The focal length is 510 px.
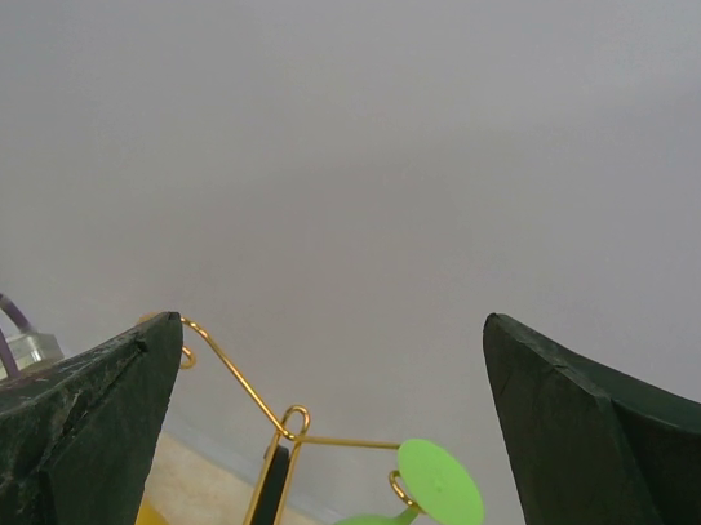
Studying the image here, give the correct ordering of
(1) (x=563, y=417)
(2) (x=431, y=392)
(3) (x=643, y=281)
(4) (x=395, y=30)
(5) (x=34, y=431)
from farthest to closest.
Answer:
(2) (x=431, y=392), (3) (x=643, y=281), (4) (x=395, y=30), (1) (x=563, y=417), (5) (x=34, y=431)

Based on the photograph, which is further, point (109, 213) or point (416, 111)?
point (109, 213)

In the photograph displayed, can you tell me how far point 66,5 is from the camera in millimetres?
504

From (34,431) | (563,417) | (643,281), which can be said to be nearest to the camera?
(34,431)

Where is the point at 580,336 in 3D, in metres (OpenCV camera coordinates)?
(0.235, 0.075, 0.518)

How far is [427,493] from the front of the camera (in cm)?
34.9

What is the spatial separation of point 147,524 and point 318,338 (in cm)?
24.4

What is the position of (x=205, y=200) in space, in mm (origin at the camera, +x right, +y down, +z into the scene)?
(-157, -67, 547)

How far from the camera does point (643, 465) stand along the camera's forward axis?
0.243ft

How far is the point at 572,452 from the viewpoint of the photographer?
9.6 cm

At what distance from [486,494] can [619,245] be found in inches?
13.10

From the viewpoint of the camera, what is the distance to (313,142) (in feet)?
1.65

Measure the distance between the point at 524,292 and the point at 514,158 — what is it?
0.14 meters

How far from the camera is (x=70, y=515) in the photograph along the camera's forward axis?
0.09m

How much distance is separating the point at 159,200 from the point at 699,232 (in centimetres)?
54.1

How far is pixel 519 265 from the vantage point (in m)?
0.51

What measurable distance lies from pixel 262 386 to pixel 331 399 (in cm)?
8.5

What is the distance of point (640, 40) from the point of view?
416 millimetres

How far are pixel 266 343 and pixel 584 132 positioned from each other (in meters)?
0.40

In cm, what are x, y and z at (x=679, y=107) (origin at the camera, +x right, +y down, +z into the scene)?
(28.1, -13.2, 42.7)

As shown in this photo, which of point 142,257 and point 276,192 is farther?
point 142,257

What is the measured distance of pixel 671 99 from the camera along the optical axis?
0.43 meters

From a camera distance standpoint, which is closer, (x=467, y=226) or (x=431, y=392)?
(x=467, y=226)
